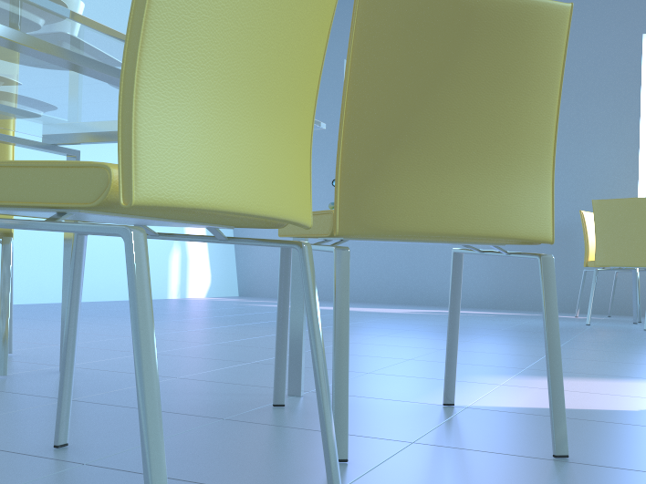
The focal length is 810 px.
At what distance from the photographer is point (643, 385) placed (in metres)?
2.13

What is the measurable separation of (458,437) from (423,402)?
354 millimetres

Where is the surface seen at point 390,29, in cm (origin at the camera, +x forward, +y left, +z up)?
(120, -10, 31)

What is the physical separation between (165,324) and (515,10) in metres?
2.64

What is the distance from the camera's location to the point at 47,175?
737 millimetres

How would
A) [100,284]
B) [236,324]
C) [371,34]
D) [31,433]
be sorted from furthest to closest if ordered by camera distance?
[100,284]
[236,324]
[31,433]
[371,34]

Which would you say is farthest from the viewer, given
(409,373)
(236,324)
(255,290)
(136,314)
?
(255,290)

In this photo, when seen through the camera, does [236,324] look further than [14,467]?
Yes

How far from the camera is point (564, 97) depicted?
5966 mm

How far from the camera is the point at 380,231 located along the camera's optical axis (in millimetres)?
1221

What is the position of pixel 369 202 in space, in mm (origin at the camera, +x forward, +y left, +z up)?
(1223, -69, 59)

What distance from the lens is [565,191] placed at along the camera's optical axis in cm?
594

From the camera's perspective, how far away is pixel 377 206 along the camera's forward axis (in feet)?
4.01

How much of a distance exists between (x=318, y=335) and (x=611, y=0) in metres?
5.59

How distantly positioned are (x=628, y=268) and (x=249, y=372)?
10.8ft

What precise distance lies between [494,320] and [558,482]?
12.1ft

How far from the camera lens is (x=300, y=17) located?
910 millimetres

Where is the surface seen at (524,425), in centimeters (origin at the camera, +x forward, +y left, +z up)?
(151, -37, -34)

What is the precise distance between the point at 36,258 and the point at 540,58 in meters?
4.15

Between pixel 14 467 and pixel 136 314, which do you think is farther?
pixel 14 467

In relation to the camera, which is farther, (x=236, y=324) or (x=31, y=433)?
(x=236, y=324)

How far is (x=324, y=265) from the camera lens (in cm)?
664

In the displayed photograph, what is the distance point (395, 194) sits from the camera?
1227 millimetres
